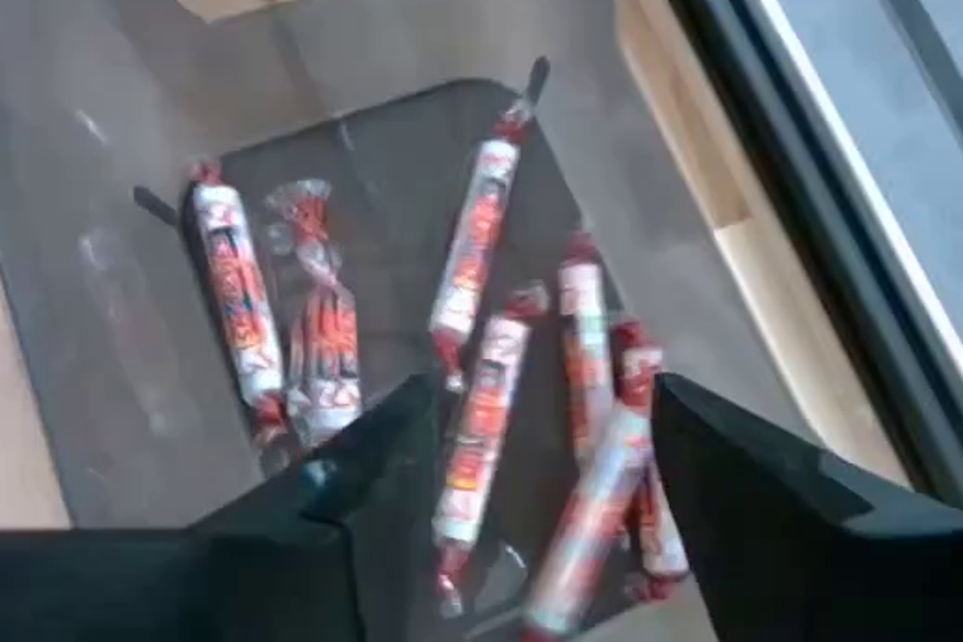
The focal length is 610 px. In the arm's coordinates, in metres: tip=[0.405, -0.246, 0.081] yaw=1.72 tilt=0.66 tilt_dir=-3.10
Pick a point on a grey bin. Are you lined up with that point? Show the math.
Grey bin: pixel (132, 140)
Where the gripper would land if it went straight down: (513, 439)
Offset right in the picture ~ -0.123 m
Offset up in the picture ~ 0.090 m
Picture right, in the arm's axes = (cos(yaw), sin(yaw)) = (cos(1.72), sin(1.72)) = (-0.149, 0.989)
Picture up, in the arm's axes = (-sin(yaw), cos(yaw)) = (-0.989, -0.149)
Move = offset right * picture right + offset up * picture up = -0.123 * (-0.149, 0.989) + 0.090 * (-0.989, -0.149) = (-0.071, -0.135) m
New position = tip + move = (0.405, -0.246) + (-0.071, -0.135) = (0.334, -0.381) m
Length of the move = sqrt((-0.071)**2 + (-0.135)**2) = 0.153 m
Lined up (within 0.02 m)? 0.153 >= 0.02, so no
